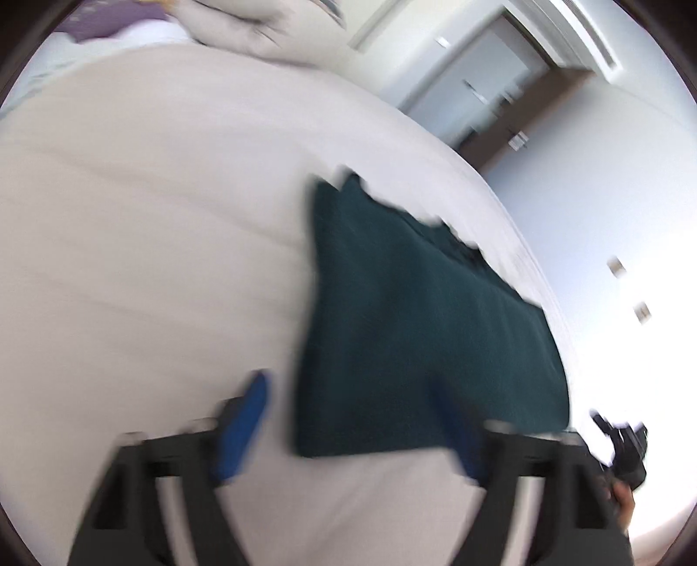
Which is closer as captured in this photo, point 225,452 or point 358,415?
point 225,452

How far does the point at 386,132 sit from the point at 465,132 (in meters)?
3.426

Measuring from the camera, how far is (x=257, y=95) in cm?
32.0

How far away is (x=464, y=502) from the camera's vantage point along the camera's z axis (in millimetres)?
151

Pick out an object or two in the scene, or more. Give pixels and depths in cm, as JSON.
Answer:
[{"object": "dark green folded garment", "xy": [418, 331], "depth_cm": 19.2}, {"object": "white bed", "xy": [131, 261], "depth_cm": 11.0}, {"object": "doorway", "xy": [479, 92], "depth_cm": 242.2}]

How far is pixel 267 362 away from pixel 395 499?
0.369 ft

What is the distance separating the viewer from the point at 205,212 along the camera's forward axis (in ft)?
0.515

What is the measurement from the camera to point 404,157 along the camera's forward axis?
51.1 centimetres

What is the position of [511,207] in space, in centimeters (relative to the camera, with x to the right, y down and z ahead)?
(126.8, -73.5, 173.9)

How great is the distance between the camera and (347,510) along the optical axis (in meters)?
0.110

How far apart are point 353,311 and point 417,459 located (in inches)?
4.32

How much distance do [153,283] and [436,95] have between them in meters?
3.520

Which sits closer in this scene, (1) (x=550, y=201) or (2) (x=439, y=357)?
(2) (x=439, y=357)

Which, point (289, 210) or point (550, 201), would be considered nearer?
point (289, 210)

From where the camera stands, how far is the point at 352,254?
0.666ft

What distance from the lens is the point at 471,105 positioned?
261.2 cm

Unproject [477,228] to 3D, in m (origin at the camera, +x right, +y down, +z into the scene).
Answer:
(0.274, -0.155, 0.516)

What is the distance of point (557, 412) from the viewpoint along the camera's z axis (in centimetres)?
27.9
